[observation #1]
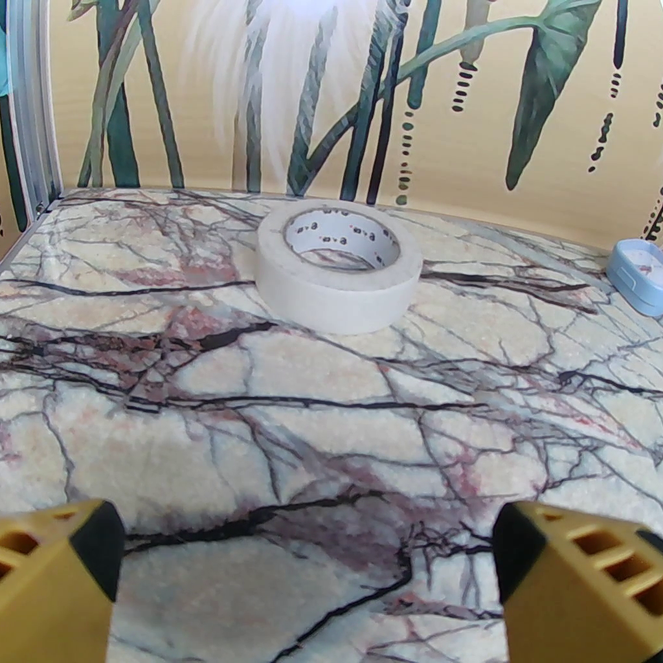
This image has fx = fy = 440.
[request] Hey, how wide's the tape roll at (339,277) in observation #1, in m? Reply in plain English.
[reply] Just about 0.105 m.
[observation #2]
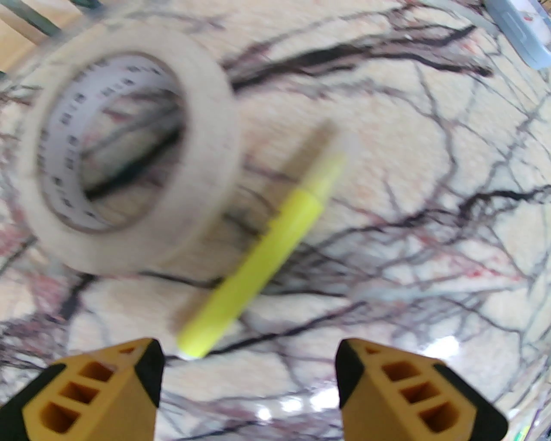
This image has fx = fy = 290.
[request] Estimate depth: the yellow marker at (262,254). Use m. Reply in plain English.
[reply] It's 0.123 m away.
